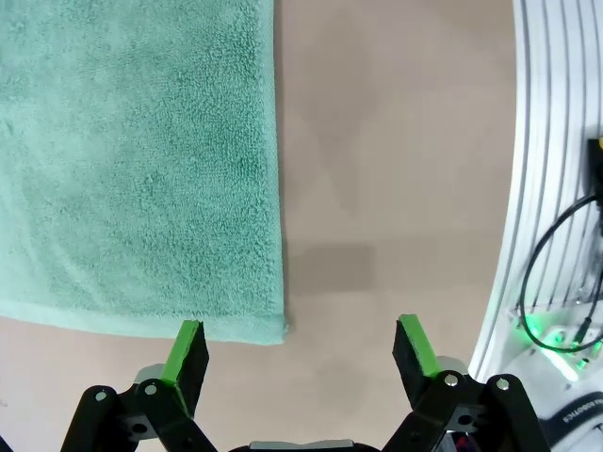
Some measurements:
> how far the table at (377,142) from the ribbed rail at (546,142)
Roughly is fine.
10in.
> how far the green glow at (533,327) from the towel at (142,160)
Roughly is fine.
18in.
> how far pixel (16,133) from pixel (491,210)
Roughly is fine.
12in.
